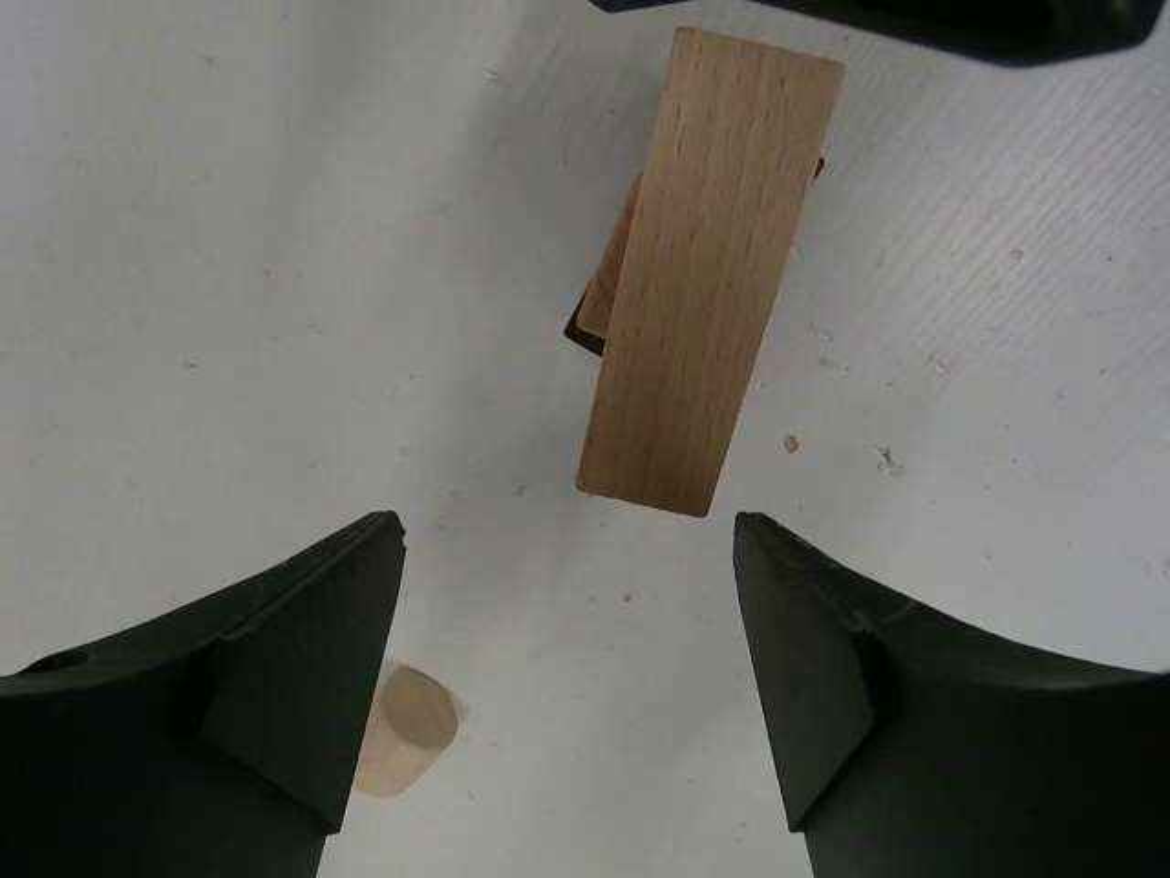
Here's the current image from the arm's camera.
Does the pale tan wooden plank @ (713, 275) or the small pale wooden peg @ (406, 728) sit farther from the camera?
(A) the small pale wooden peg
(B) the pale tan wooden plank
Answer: (A)
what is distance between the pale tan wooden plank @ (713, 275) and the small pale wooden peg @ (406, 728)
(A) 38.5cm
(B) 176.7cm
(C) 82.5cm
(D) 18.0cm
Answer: (D)
